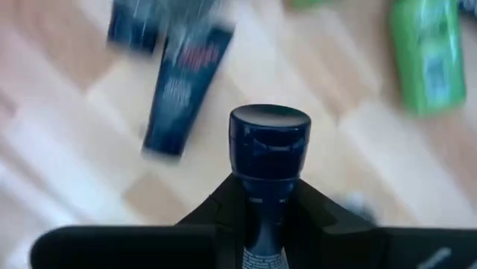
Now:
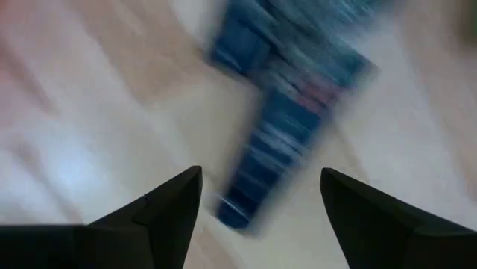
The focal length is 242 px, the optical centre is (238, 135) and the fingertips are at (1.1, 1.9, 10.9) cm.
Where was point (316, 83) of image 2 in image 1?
[198, 47]
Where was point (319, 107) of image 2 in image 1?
[205, 64]
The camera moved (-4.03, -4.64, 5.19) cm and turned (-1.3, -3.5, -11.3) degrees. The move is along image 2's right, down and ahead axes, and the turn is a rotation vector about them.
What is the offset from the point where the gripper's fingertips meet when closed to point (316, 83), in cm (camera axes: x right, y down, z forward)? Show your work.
Match in image 1: (198, 47)
Lens distortion: small
Without the rotation = (198, 47) rotated by (1.3, 3.5, 11.3) degrees = (231, 37)
Shift in x = 231 − 316 = -85 px
Pixels from centre = 231 − 238 = -7 px
Depth = (focal length × move right − pixels from centre × move ahead) ÷ shift = (242 × (-4.03) − (-7) × 5.19) ÷ (-85) = (-975.26 − (-36.33)) ÷ (-85) = -938.93 ÷ (-85) = 11.0 cm
Right of the camera = (x − centre x) × depth ÷ focal length = (316 − 238) × 11.0 ÷ 242 = 3.5 cm
Down from the camera = (y − centre y) × depth ÷ focal length = (83 − 135) × 11.0 ÷ 242 = -2.4 cm
Offset = (right, down, depth) − fingertips = (3.5, -2.4, 11.0) − (1.1, 1.9, 10.9) = (2.4, -4.3, 0.1) cm
Between the fingers? no
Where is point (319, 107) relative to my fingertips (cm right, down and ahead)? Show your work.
Match in image 1: (205, 64)
Lens distortion: small
Without the rotation = (205, 64) rotated by (1.3, 3.5, 11.3) degrees = (235, 55)
Shift in x = 235 − 319 = -84 px
Pixels from centre = 235 − 238 = -3 px
Depth = (focal length × move right − pixels from centre × move ahead) ÷ shift = (242 × (-4.03) − (-3) × 5.19) ÷ (-84) = (-975.26 − (-15.57)) ÷ (-84) = -959.69 ÷ (-84) = 11.4 cm
Right of the camera = (x − centre x) × depth ÷ focal length = (319 − 238) × 11.4 ÷ 242 = 3.8 cm
Down from the camera = (y − centre y) × depth ÷ focal length = (107 − 135) × 11.4 ÷ 242 = -1.3 cm
Offset = (right, down, depth) − fingertips = (3.8, -1.3, 11.4) − (1.1, 1.9, 10.9) = (2.7, -3.2, 0.5) cm
Between the fingers? no
